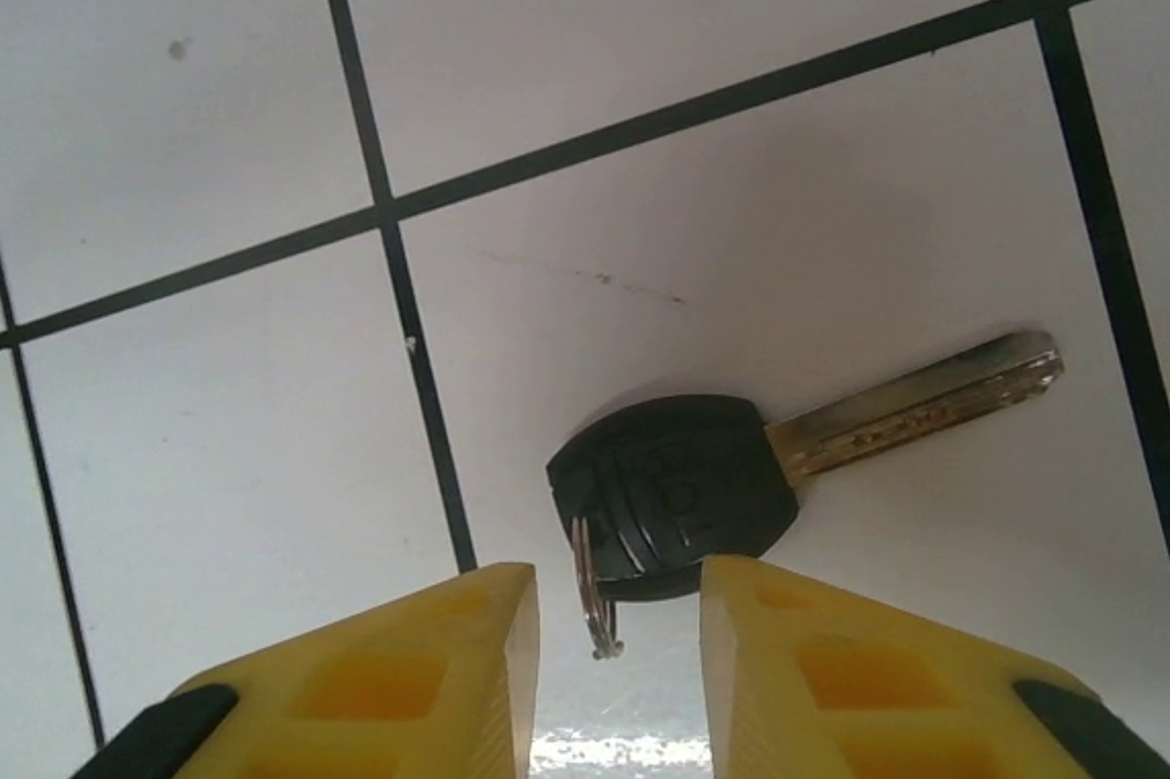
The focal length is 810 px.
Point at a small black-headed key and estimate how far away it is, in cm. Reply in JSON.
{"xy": [676, 479], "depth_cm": 11.5}
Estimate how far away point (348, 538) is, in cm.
14.2
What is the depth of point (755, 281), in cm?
11.3
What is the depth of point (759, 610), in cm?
7.6
